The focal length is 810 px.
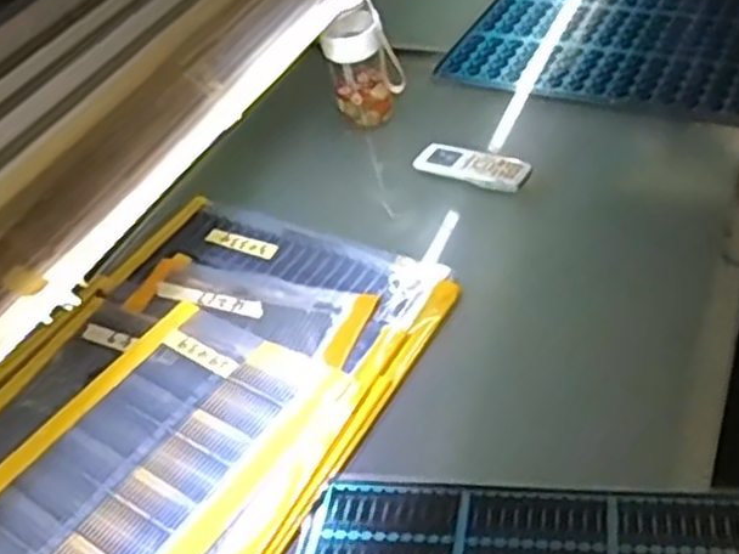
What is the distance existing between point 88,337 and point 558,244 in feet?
1.85

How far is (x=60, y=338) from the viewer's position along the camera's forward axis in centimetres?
98.3

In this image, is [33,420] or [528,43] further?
[528,43]

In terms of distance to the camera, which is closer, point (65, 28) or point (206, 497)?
point (206, 497)

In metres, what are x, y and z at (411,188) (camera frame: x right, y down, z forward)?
(0.070, -0.140, 1.290)

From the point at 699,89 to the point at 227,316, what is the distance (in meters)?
0.73

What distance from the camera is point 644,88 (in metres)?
1.16

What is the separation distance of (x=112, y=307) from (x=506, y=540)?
552mm

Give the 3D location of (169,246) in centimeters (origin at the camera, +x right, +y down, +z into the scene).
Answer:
(-25.1, -4.0, 107.8)

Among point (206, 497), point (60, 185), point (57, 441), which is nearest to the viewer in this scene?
point (60, 185)

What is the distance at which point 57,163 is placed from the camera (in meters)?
0.67

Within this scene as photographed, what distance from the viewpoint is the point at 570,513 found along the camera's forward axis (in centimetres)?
70.2

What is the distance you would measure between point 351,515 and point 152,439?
236mm

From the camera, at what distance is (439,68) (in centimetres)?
126.4

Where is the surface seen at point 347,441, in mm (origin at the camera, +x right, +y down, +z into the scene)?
(-20, 166, 823)

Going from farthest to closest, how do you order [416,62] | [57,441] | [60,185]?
[416,62], [57,441], [60,185]

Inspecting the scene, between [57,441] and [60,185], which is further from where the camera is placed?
[57,441]

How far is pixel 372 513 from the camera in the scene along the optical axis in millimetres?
745

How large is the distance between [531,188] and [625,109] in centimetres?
24.0

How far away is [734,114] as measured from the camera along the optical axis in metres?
1.09

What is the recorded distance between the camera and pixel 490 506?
72.9cm

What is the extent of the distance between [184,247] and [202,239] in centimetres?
2.5

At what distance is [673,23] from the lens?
125.7cm
